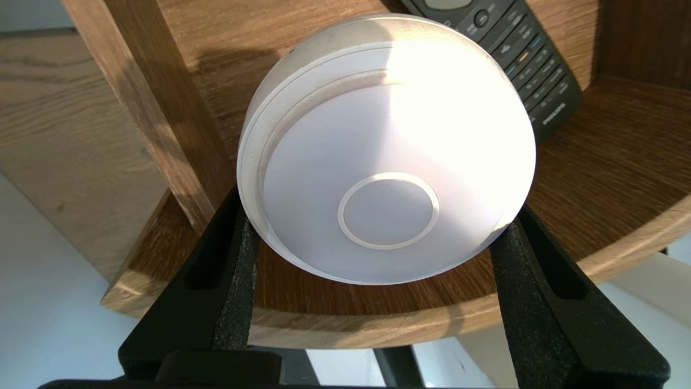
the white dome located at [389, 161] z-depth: 3.2 in
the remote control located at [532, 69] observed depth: 8.0 in
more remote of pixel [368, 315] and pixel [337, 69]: pixel [368, 315]
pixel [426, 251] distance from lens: 3.9 in
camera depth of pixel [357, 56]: 2.9 in
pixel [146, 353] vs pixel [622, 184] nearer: pixel [146, 353]
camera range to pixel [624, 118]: 8.0 in
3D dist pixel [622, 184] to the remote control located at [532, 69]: 3.1 in
